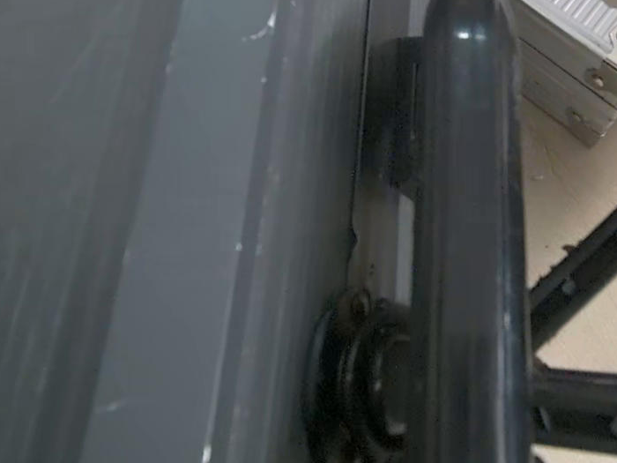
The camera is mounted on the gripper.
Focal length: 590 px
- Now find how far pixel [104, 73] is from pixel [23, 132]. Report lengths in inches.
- 0.8in
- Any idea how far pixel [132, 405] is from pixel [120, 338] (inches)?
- 0.4in
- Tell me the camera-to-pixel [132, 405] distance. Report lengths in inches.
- 3.4in
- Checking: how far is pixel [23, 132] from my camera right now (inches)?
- 4.9in
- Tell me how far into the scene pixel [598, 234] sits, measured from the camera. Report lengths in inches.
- 4.3in
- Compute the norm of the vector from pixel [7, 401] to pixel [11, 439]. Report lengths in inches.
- 0.2in
